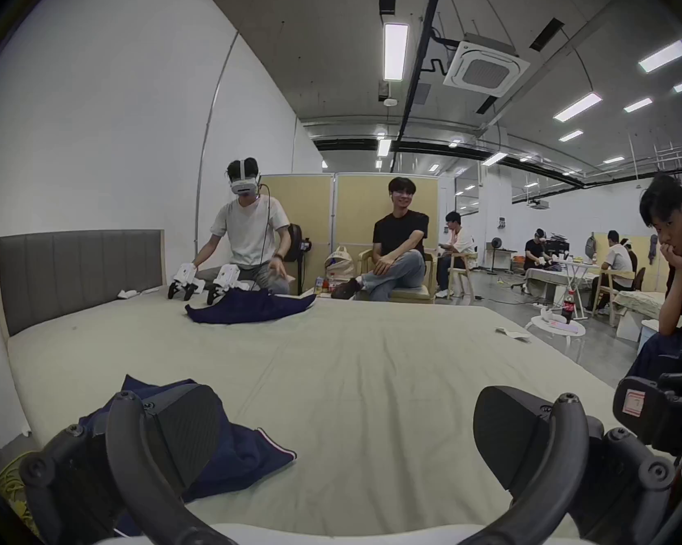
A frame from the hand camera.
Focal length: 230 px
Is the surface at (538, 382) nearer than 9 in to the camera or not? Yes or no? No.
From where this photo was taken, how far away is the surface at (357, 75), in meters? Roughly 4.666 m from the viewpoint.
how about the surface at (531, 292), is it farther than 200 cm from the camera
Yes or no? Yes.
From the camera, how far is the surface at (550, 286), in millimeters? Around 2807 mm.
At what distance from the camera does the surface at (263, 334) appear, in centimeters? Depth: 69.2 cm.
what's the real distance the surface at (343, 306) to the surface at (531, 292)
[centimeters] Straight line: 410.9 cm.
